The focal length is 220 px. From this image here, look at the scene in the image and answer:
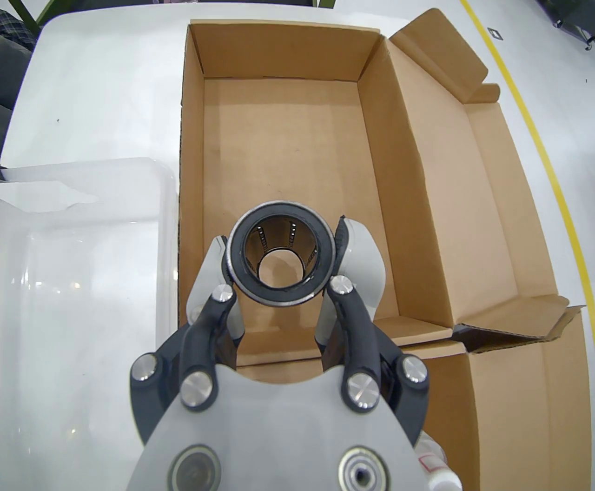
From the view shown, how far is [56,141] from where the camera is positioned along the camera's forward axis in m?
0.239

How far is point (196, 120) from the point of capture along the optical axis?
22.9 cm

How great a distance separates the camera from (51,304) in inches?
8.03

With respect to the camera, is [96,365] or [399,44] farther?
[399,44]

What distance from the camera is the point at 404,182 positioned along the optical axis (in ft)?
0.728

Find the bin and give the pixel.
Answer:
[82, 232]

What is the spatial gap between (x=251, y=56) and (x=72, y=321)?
0.339m

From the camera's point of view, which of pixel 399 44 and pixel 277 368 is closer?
pixel 277 368

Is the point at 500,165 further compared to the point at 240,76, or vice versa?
the point at 500,165

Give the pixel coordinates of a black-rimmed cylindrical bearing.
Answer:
(281, 254)

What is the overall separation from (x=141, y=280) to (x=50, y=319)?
0.094 m

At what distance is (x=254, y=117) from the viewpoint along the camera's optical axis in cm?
26.6

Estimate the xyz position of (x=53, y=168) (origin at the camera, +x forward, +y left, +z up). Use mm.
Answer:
(136, 156, 45)

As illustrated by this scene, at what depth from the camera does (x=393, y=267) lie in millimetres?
243

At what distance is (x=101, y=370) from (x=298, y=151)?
0.302 m

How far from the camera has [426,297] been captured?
198 mm

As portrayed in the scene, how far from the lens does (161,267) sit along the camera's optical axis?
132mm

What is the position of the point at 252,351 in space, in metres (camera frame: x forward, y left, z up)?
(0.161, 0.027, -0.084)

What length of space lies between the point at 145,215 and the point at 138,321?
104mm
